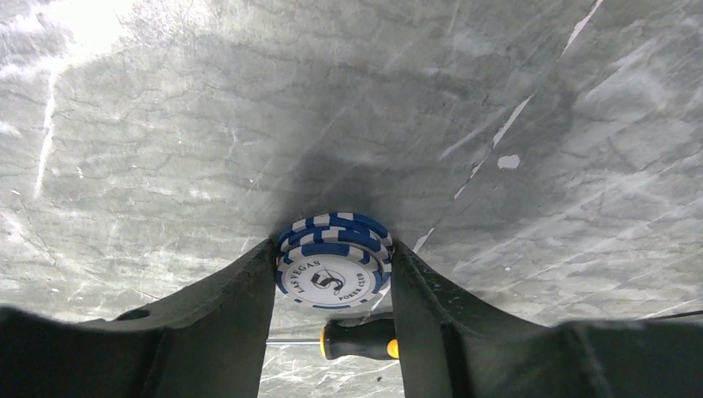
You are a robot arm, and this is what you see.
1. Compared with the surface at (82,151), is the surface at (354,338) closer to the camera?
nope
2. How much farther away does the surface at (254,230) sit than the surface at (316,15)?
55 mm
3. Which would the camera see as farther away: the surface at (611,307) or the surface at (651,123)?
the surface at (611,307)
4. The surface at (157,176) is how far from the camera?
125 mm
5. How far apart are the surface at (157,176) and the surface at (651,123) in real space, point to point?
156 mm
